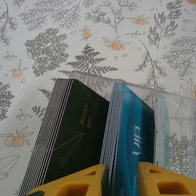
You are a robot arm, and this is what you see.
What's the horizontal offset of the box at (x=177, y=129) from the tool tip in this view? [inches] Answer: Should be 2.2 inches to the right.
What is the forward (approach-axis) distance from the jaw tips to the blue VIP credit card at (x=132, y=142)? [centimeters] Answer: Around 2.9 centimeters to go.
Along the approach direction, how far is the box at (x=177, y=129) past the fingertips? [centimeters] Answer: 8.4 centimeters more.
